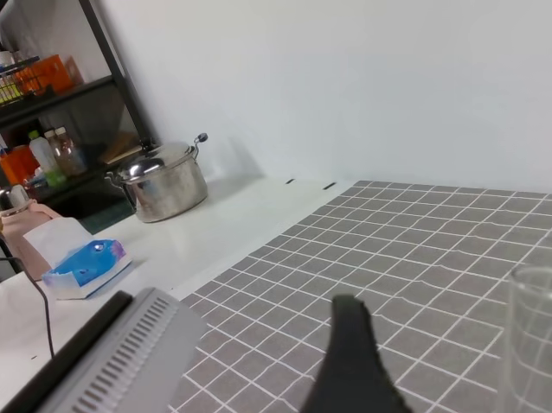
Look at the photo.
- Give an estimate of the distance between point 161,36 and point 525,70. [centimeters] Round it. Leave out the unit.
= 100
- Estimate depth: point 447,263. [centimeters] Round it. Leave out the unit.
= 68
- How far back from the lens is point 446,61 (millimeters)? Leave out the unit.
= 799
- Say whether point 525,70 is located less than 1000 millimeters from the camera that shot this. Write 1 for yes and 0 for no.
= 1
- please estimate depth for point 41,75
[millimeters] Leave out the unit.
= 2040
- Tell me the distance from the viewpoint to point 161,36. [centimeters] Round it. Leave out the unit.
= 143
